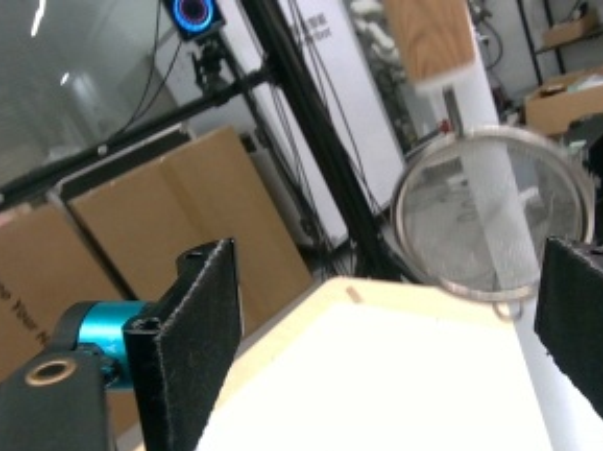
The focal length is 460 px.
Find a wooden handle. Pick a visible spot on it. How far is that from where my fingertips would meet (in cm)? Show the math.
Where the fingertips would meet: pixel (377, 276), depth ≈ 11.2 cm
Wooden handle: pixel (428, 24), depth ≈ 12.8 cm
Forward = object depth − fingertip depth = 12.8 − 11.2 = 1.6 cm
Right of the fingertips ≈ 1.6 cm
Down from the fingertips ≈ -7.1 cm
Distance = √(forward² + right² + down²) = √(1.6² + 1.6² + (-7.1)²) = 7.5 cm
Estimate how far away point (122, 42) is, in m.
2.413
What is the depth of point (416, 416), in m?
0.425
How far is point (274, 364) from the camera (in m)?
0.608
